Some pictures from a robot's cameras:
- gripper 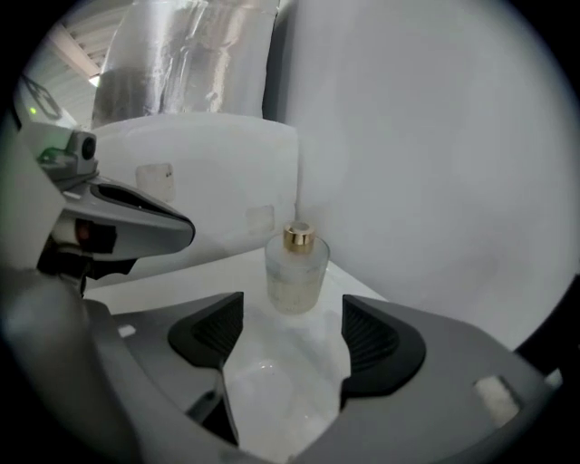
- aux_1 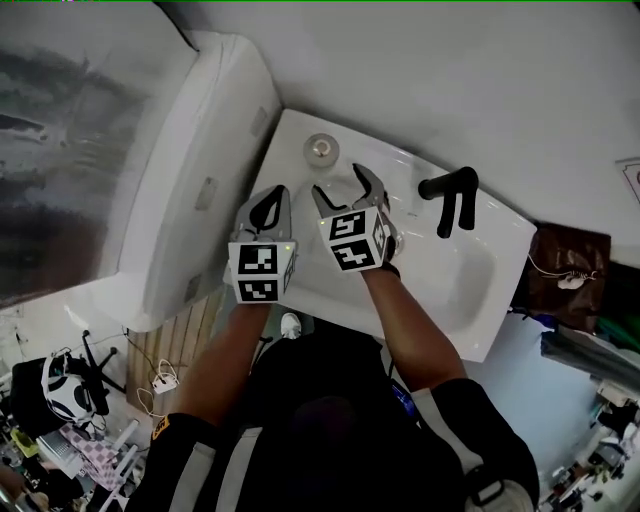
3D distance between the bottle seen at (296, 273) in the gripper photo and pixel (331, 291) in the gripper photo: 2.8 in
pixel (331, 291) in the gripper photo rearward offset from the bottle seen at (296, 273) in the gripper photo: 1.7 in
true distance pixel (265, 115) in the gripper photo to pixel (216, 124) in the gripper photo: 6.6 in
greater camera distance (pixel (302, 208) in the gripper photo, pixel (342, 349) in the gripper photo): Pixel (302, 208) in the gripper photo
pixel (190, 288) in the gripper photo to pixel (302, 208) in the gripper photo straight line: 9.4 in
